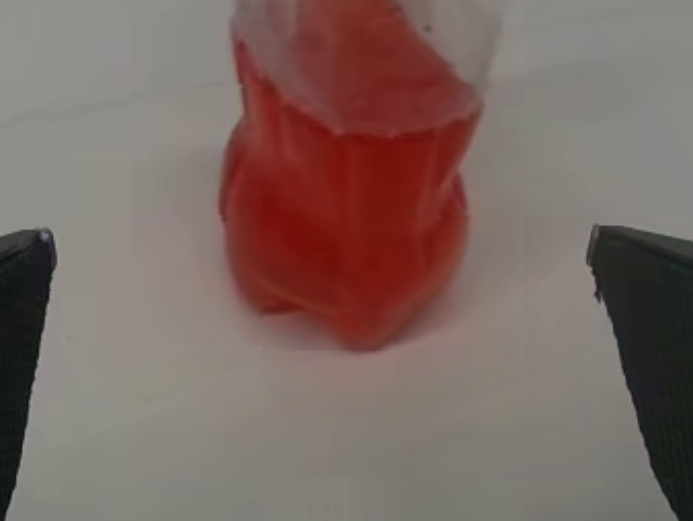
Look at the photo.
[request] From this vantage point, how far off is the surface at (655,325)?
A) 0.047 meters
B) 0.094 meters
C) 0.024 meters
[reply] B
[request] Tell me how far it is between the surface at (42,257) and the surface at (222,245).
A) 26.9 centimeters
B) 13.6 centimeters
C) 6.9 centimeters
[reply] B
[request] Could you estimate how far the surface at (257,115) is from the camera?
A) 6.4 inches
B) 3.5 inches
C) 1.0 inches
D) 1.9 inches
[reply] A
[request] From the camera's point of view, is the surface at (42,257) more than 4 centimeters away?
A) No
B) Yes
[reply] B
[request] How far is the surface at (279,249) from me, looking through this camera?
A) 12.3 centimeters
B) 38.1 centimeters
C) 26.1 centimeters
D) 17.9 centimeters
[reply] D
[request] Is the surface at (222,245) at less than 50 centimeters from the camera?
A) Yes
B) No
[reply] A
